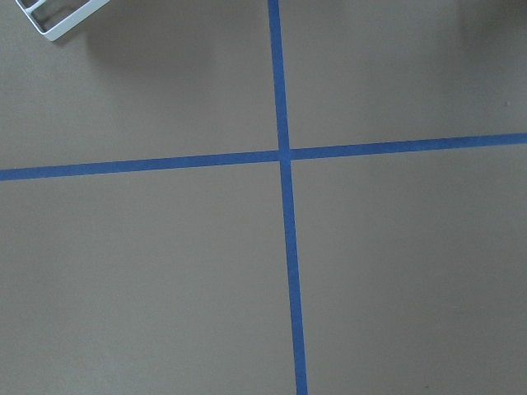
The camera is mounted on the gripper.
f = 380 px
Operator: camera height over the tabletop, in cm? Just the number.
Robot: 34.5
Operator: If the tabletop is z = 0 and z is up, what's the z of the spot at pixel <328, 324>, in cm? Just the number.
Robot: 0.0
